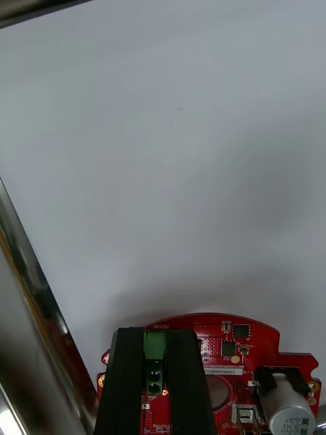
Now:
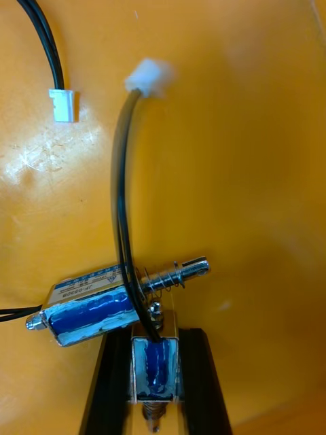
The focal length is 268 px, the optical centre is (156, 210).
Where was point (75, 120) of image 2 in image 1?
out of view
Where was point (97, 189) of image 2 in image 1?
out of view
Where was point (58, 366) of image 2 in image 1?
out of view
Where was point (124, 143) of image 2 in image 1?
out of view
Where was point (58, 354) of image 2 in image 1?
out of view
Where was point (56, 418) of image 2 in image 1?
out of view
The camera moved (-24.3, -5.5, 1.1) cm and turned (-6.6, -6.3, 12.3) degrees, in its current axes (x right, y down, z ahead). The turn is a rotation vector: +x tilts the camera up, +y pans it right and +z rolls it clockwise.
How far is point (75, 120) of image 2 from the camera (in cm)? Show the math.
Same point in image 1: out of view, so can't triangulate
Estimated depth ≈ 7.7 cm
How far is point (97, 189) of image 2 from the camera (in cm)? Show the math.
Same point in image 1: out of view, so can't triangulate
Estimated depth ≈ 8.3 cm
